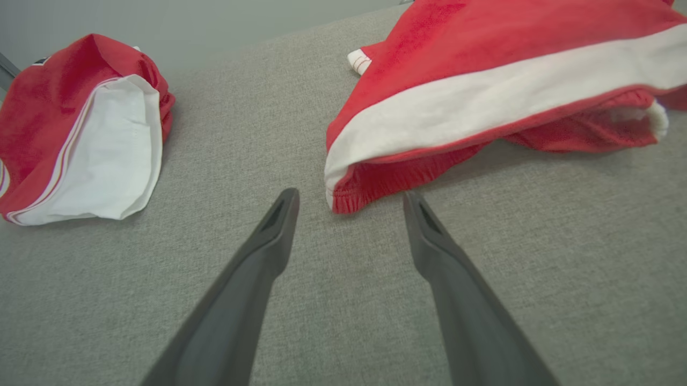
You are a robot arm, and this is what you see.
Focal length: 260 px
**How far apart, point to point, are the spot at 480,253 and the spot at 61,321?
A. 0.069 m B. 0.253 m C. 0.133 m**
B. 0.253 m

**What distance separates the spot at 480,253 from the camera?
A. 0.133 m B. 0.241 m C. 0.438 m**
A. 0.133 m

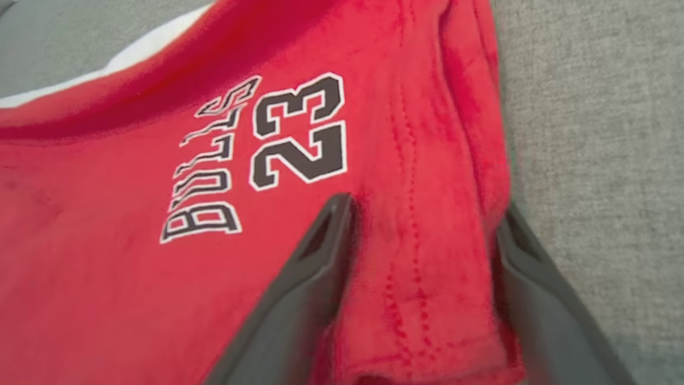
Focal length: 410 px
**How far apart, point to point, are the spot at 411,167 and the spot at 481,283?
A. 0.076 m B. 0.030 m C. 0.019 m D. 0.048 m**
B. 0.030 m

**What distance separates the spot at 481,283 from the camera?
A. 0.078 m B. 0.160 m**
A. 0.078 m

